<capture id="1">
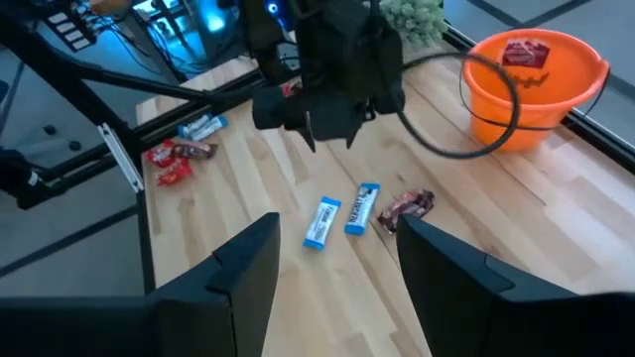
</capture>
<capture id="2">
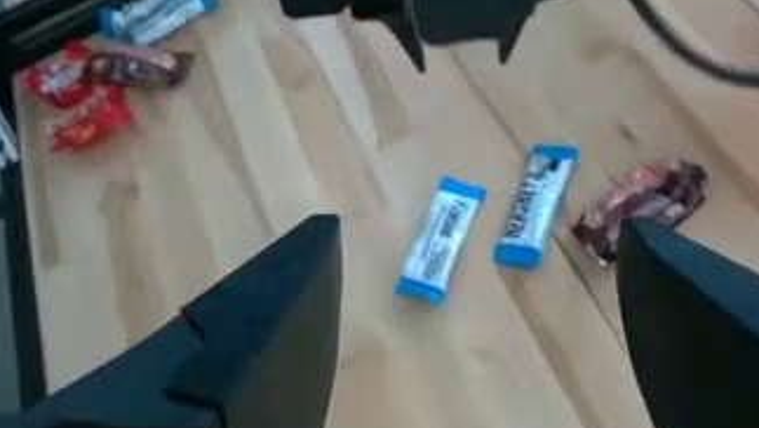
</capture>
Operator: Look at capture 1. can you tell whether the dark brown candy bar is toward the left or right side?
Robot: Right
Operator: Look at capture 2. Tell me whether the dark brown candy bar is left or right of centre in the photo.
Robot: Right
